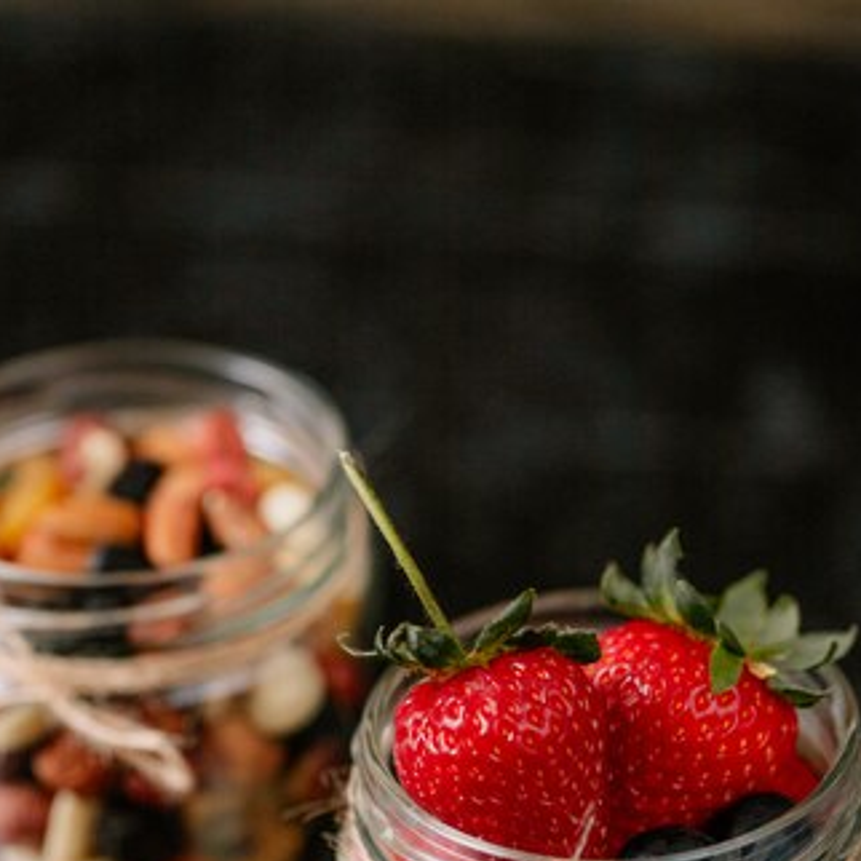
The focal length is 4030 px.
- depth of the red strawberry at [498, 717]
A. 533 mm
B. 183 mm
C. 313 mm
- A.
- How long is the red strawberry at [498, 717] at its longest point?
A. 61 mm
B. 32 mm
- A.
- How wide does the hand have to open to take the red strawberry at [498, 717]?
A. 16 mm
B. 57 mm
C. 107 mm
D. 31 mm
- D.
